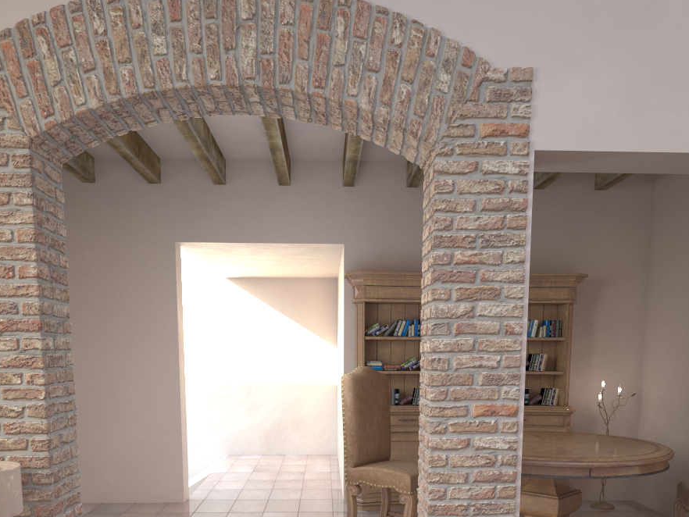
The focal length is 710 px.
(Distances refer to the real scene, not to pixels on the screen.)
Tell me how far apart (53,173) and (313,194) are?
2.95 metres

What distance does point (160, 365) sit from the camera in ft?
20.1

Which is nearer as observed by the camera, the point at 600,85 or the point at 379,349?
the point at 600,85

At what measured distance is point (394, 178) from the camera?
637 centimetres

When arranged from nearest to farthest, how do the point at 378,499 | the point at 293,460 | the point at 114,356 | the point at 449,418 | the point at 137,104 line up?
the point at 449,418
the point at 137,104
the point at 378,499
the point at 114,356
the point at 293,460

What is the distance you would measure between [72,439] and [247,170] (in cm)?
331

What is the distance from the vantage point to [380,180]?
251 inches

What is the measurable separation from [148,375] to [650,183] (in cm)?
460

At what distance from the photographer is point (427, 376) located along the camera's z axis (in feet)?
11.1

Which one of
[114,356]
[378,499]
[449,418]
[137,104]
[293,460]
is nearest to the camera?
[449,418]

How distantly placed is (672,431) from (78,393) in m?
4.99

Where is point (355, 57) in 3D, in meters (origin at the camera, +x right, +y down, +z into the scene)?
(0.05, -0.83, 3.44)

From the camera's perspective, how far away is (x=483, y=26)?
3485 millimetres

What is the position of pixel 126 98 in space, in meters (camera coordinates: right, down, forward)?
(-0.94, -0.66, 3.39)

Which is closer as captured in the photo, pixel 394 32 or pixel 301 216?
pixel 394 32

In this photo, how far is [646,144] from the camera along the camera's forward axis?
11.3ft

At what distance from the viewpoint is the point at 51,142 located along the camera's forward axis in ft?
11.4

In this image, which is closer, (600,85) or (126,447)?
(600,85)

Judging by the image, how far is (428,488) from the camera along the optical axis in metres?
3.22

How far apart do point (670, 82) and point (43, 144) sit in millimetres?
2812

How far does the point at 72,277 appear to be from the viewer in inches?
244

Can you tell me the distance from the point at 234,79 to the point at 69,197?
3391mm

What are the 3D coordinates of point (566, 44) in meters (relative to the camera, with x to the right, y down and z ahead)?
(0.98, -0.90, 3.49)
